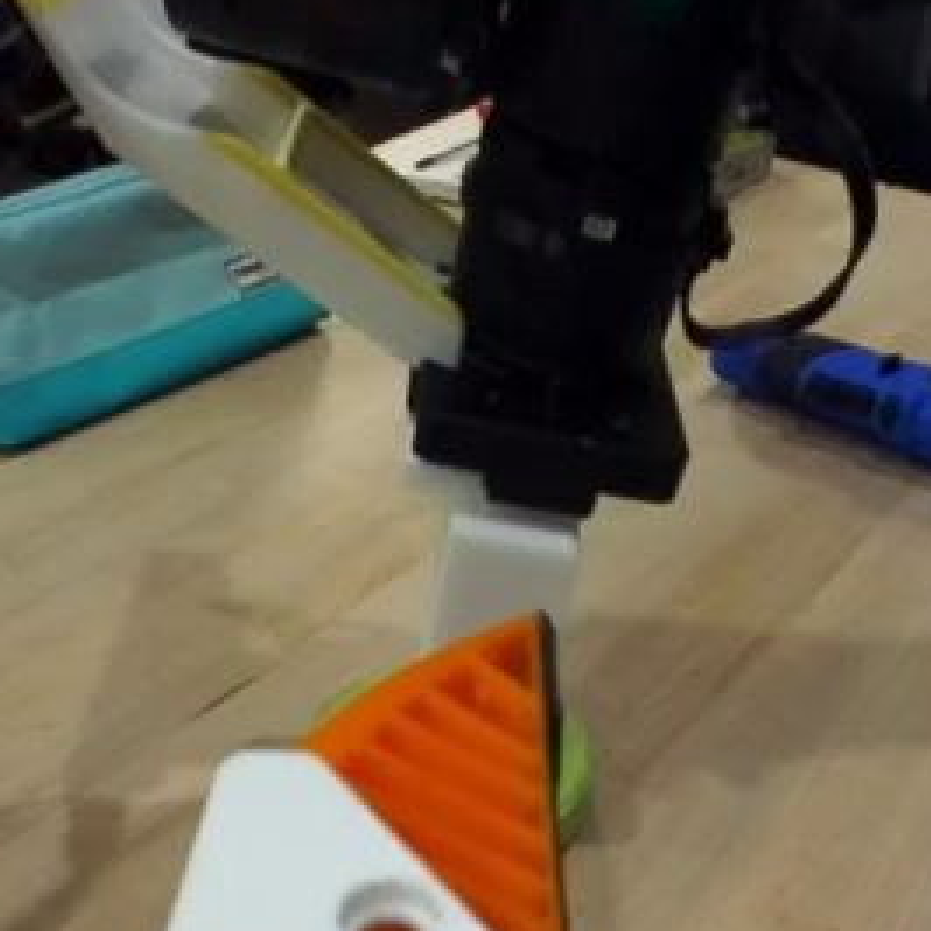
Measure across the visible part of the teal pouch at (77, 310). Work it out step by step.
Actual size: about 10.2 cm
Opposite edges: (29, 190), (118, 411)
Apparent size = sqrt((118 - 29)^2 + (411 - 190)^2) = 238 px
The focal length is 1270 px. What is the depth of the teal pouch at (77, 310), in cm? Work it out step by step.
Depth = focal length * actual size / apparent size = 1270 * 10.2 / 238 = 54.4 cm
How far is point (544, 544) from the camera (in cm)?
30.8
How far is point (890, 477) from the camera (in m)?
0.59
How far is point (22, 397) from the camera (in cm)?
56.2
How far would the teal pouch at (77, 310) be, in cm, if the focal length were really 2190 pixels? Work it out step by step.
Depth = focal length * actual size / apparent size = 2190 * 10.2 / 238 = 93.9 cm
